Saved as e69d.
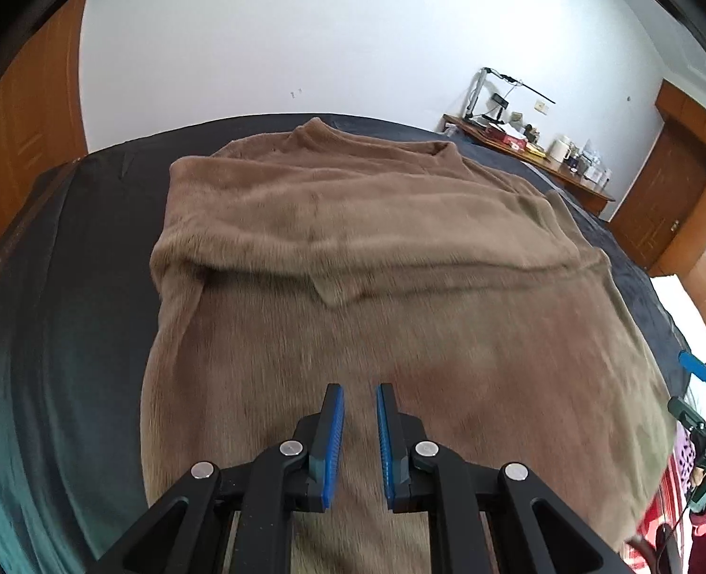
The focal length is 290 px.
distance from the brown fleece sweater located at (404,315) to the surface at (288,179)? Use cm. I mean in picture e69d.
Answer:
The direct distance between the brown fleece sweater located at (404,315) and the surface at (288,179) works out to 15.5cm.
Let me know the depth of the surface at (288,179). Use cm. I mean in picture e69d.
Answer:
The surface at (288,179) appears at a camera distance of 24.0cm.
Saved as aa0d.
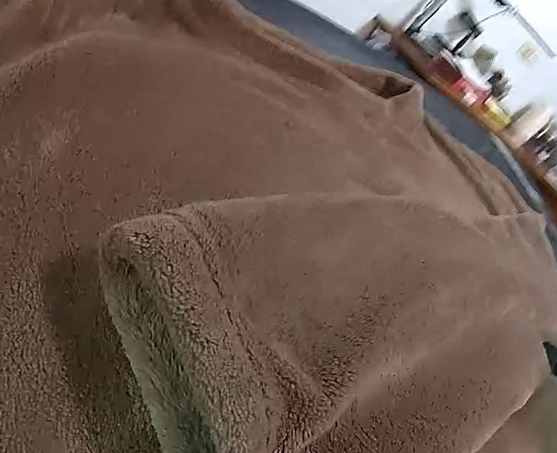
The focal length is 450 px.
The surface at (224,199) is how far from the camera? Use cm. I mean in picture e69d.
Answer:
The surface at (224,199) sits 20.4cm from the camera.
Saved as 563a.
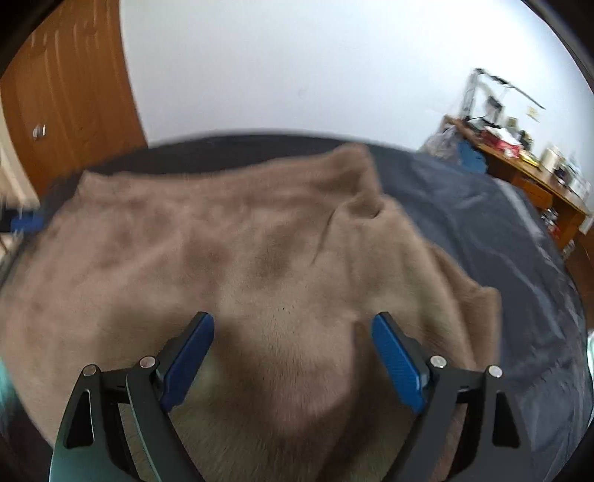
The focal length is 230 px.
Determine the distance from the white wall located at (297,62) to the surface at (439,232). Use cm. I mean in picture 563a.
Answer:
The estimated distance from the surface at (439,232) to the white wall located at (297,62) is 134.6cm.
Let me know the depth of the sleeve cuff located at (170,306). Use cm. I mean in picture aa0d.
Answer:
From where the picture was taken, the sleeve cuff located at (170,306) is about 11.8cm away.
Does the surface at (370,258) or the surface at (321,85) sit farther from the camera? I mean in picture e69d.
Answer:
Between the surface at (370,258) and the surface at (321,85), the more distant from the lens is the surface at (321,85).
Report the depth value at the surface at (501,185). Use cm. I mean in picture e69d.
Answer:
The depth of the surface at (501,185) is 38.6cm.
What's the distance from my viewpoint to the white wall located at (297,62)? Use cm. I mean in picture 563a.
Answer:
The distance between the lens and the white wall located at (297,62) is 97.9cm.
